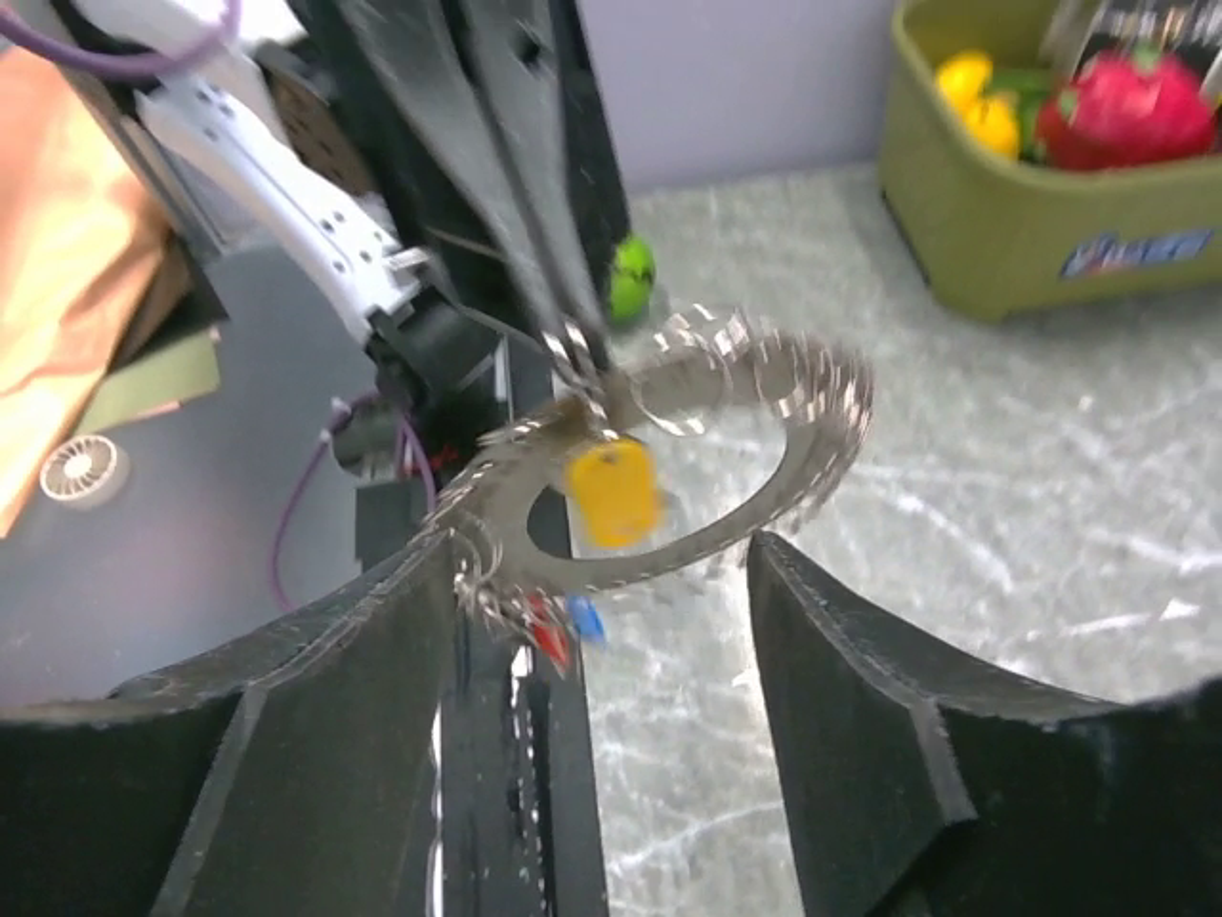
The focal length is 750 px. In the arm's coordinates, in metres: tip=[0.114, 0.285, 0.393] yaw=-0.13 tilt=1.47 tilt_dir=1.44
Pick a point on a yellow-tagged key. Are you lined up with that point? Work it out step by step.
Yellow-tagged key: at (613, 482)
Where the gripper would land if it went straight down: (652, 826)
Error right in the picture: about 0.001 m
Error up in the picture: about 0.029 m
Picture right, in the arm's axes = (cos(yaw), sin(yaw)) = (cos(-0.13), sin(-0.13)) = (0.992, -0.130)
Picture up, in the arm's axes = (-sin(yaw), cos(yaw)) = (0.130, 0.992)
Move = error right * picture right + error up * picture up = 0.001 * (0.992, -0.130) + 0.029 * (0.130, 0.992) = (0.005, 0.029) m
New position = tip + move = (0.114, 0.285) + (0.005, 0.029) = (0.119, 0.314) m
Distance to move = sqrt(0.005^2 + 0.029^2) = 0.029 m
Lined up (within 0.02 m)? 0.029 >= 0.02, so no
